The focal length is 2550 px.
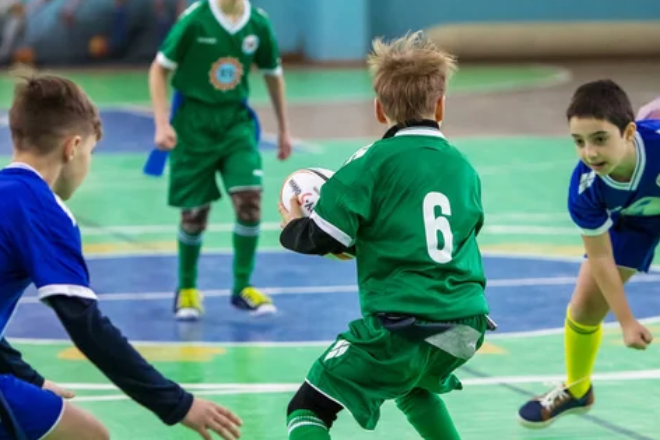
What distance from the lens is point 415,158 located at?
7.38 metres

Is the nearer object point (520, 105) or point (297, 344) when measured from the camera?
point (297, 344)

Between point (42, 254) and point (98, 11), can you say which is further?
point (98, 11)

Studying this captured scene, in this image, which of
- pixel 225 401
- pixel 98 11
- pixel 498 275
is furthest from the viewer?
pixel 98 11

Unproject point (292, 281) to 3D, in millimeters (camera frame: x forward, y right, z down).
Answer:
(15232, -221, 367)

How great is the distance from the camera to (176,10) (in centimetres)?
4450

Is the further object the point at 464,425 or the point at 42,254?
the point at 464,425

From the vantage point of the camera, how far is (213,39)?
46.0ft

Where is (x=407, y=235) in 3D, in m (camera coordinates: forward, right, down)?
(7.30, 0.22, 0.04)

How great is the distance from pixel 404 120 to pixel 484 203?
11949 millimetres

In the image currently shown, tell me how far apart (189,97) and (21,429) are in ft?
25.7

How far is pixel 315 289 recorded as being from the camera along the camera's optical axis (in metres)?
14.7

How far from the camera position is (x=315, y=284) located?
1506 centimetres

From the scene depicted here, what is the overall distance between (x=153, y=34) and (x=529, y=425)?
35.3 meters

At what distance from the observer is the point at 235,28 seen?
1410 cm

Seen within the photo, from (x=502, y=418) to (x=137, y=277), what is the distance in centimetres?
556

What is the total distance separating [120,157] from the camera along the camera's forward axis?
81.4 feet

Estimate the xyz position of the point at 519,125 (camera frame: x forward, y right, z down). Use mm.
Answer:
(28648, 2128, -1068)

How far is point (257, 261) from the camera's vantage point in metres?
16.3

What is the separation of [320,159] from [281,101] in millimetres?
9163

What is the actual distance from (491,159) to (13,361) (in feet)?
55.5

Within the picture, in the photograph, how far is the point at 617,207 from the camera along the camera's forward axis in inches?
375

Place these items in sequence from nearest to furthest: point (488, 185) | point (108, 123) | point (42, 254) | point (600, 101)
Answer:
point (42, 254) → point (600, 101) → point (488, 185) → point (108, 123)
